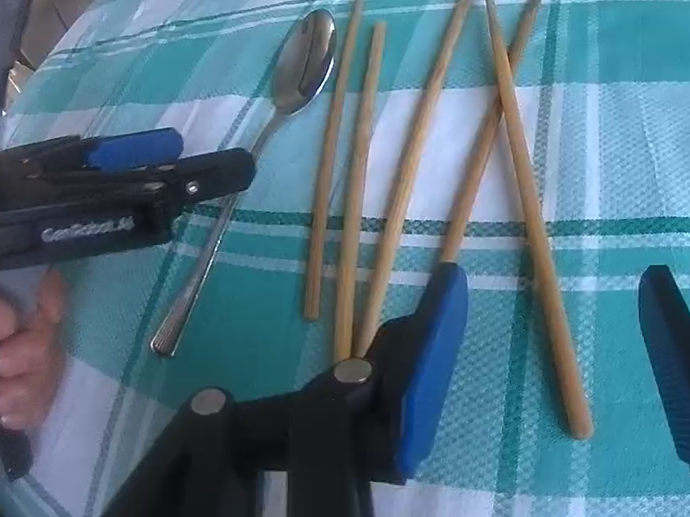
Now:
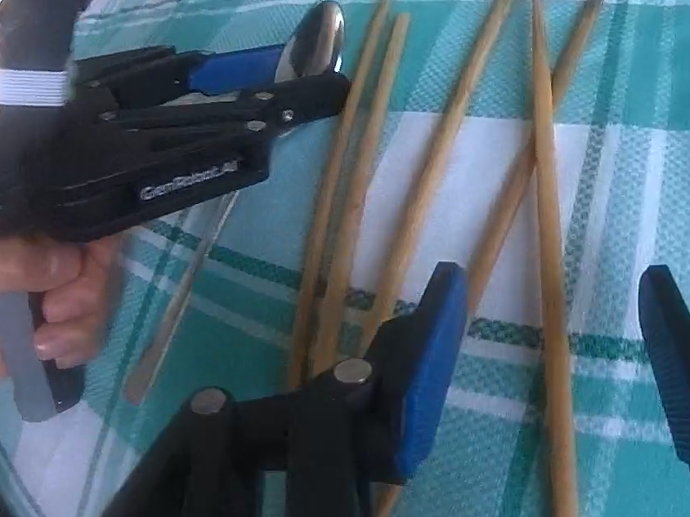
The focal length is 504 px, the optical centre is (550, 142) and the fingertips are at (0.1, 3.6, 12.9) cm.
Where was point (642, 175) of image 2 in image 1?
[584, 112]
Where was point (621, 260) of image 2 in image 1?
[576, 167]
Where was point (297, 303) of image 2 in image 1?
[312, 237]
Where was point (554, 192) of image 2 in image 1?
[519, 128]
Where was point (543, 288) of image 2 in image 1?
[520, 195]
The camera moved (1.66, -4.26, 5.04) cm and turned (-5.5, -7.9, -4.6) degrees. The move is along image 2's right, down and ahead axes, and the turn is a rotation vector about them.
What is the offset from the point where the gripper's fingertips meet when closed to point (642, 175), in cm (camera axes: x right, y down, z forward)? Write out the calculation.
In image 1: (584, 112)
Lens distortion: small
Without the rotation = (584, 112) rotated by (5.5, 7.9, 4.6) degrees = (660, 68)
Shift in y = 68 - 175 = -107 px
Pixels from centre = 68 - 142 = -74 px
Depth = (focal length * move down - pixels from centre * move ahead) / shift = (504 * (-4.26) - (-74) * 5.04) / (-107) = (-2147.04 - (-372.96)) / (-107) = -1774.08 / (-107) = 16.6 cm
Right of the camera = (x - centre x) * depth / focal length = (642 - 550) * 16.6 / 504 = 3.0 cm
Down from the camera = (y - centre y) * depth / focal length = (175 - 142) * 16.6 / 504 = 1.1 cm
From the fingertips = (right, down, depth) - fingertips = (3.0, 1.1, 16.6) - (0.1, 3.6, 12.9) = (2.9, -2.5, 3.7) cm
Between the fingers? no
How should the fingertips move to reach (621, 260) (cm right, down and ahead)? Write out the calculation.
In image 1: (576, 167)
Lens distortion: small
Without the rotation = (576, 167) rotated by (5.5, 7.9, 4.6) degrees = (646, 123)
Shift in y = 123 - 260 = -137 px
Pixels from centre = 123 - 142 = -19 px
Depth = (focal length * move down - pixels from centre * move ahead) / shift = (504 * (-4.26) - (-19) * 5.04) / (-137) = (-2147.04 - (-95.76)) / (-137) = -2051.28 / (-137) = 15.0 cm
Right of the camera = (x - centre x) * depth / focal length = (621 - 550) * 15.0 / 504 = 2.1 cm
Down from the camera = (y - centre y) * depth / focal length = (260 - 142) * 15.0 / 504 = 3.5 cm
From the fingertips = (right, down, depth) - fingertips = (2.1, 3.5, 15.0) - (0.1, 3.6, 12.9) = (2.0, -0.1, 2.1) cm
Between the fingers? no
